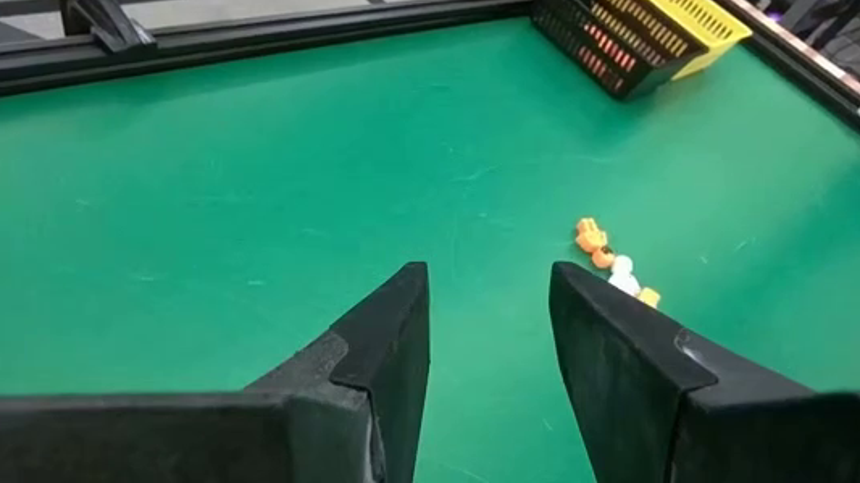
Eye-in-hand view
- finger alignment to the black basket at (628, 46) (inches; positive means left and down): -5.9, -0.9
